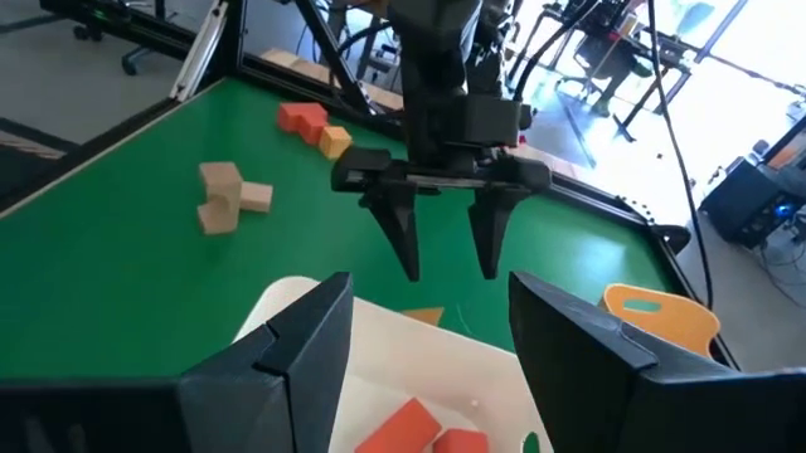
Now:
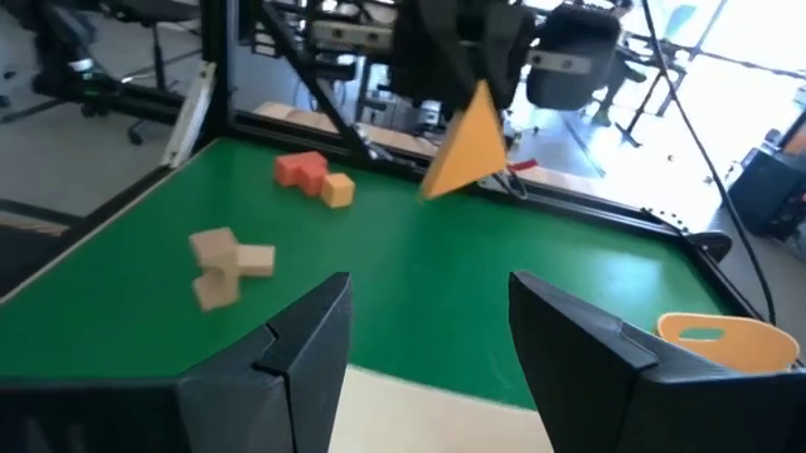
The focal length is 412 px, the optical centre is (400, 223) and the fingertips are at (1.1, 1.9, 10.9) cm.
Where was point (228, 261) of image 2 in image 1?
[232, 191]
